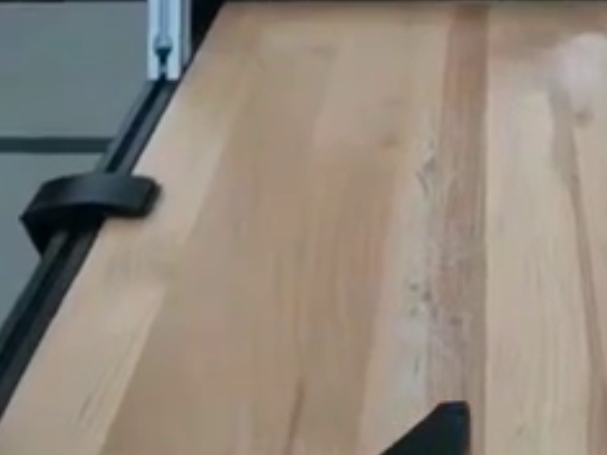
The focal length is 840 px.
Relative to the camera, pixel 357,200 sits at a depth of 0.424 m.
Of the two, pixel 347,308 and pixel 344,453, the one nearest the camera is pixel 344,453.
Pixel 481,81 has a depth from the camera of 0.499 m.
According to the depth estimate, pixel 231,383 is 0.341 m from the camera.
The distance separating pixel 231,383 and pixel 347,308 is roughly 0.059 m.
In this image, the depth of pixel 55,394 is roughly 0.352 m.
